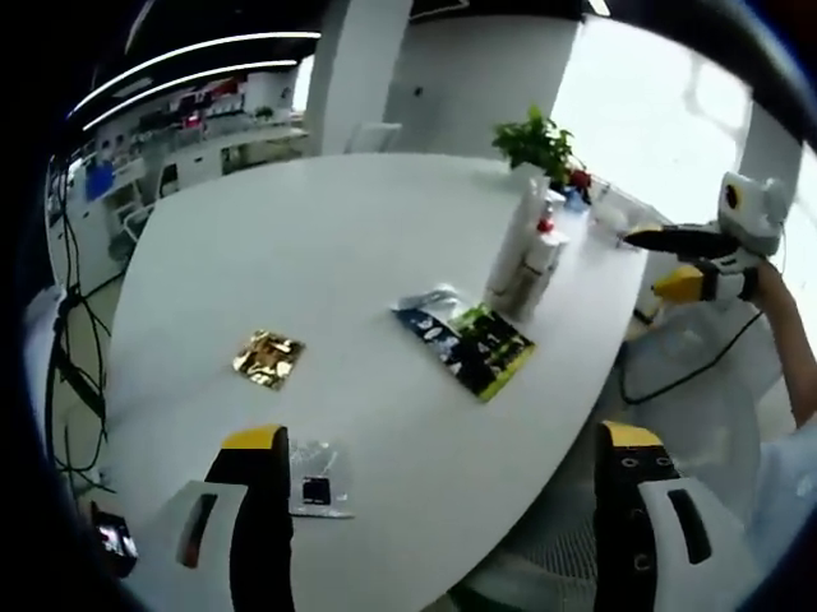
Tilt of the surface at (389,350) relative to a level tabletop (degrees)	0
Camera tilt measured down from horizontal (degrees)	41
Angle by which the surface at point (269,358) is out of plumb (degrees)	90
